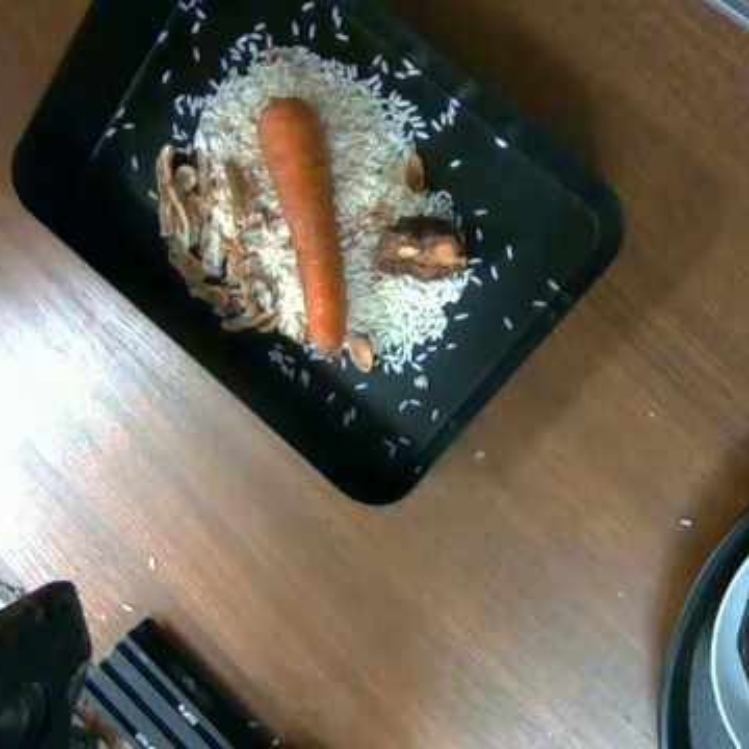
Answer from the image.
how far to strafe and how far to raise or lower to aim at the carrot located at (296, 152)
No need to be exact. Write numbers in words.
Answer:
Six centimetres to the left, three centimetres up
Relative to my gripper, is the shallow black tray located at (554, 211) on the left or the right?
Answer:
Right
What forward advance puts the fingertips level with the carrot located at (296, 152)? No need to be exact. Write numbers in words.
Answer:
Twenty-six centimetres
